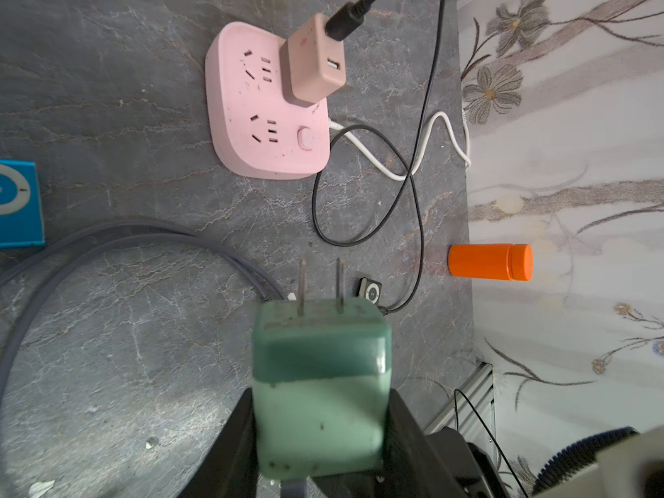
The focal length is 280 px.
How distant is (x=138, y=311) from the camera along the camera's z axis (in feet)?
0.561

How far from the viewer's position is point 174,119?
18.6 centimetres

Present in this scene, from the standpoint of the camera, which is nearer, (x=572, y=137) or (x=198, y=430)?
(x=198, y=430)

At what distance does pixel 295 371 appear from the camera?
7.2cm

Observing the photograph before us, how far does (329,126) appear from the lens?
24.6 centimetres

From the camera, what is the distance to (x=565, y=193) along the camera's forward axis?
0.522 meters

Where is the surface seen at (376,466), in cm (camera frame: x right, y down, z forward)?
(1.3, 5.9, 8.1)

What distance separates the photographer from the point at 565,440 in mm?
562

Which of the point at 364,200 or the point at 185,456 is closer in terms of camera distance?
the point at 185,456

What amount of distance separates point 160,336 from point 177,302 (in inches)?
0.88

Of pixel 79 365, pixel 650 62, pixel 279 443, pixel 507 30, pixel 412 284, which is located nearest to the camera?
pixel 279 443

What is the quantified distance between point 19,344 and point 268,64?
0.218 meters

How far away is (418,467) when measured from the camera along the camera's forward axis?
6.4 centimetres

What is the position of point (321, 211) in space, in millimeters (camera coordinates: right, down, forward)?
(-11, -36, 283)

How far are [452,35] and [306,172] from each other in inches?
18.71

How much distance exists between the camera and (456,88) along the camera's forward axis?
521 millimetres

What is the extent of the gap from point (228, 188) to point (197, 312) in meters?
0.091

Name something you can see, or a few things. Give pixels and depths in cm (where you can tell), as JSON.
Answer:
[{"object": "orange bottle", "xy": [490, 262], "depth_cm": 45.0}, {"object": "thin black cable", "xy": [415, 206]}, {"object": "green charger", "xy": [320, 345], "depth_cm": 7.2}, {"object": "pink power strip", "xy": [260, 121], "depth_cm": 19.9}]
